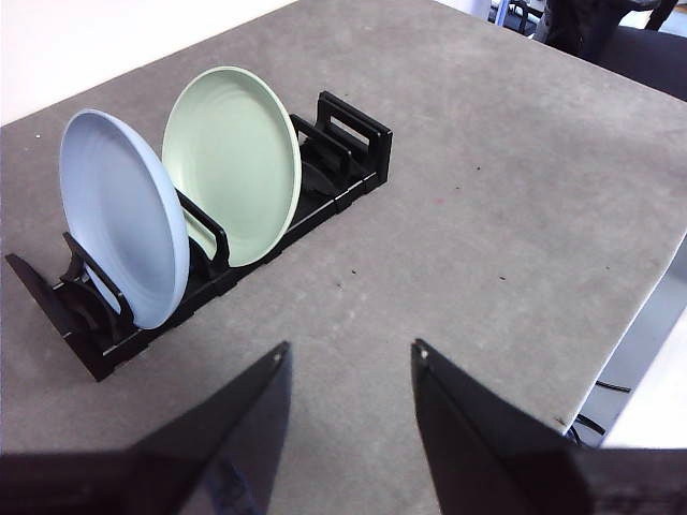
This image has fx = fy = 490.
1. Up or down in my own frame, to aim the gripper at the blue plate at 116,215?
down
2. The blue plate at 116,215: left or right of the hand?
left
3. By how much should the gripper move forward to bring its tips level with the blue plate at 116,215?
0.349 meters
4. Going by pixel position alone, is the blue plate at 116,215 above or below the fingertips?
above
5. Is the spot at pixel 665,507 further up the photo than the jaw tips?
no
